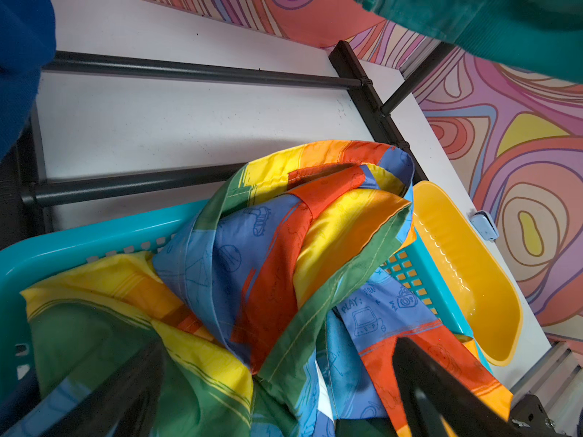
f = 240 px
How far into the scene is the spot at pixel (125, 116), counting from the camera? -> It's 29.3 cm away.
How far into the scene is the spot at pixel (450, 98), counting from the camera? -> It's 68.6 cm away.
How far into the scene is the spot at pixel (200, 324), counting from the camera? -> It's 17.3 cm away.
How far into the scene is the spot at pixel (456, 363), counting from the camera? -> It's 22.8 cm away.
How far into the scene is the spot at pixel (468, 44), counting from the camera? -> It's 20.3 cm away.
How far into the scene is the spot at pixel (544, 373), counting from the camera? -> It's 46.8 cm away.
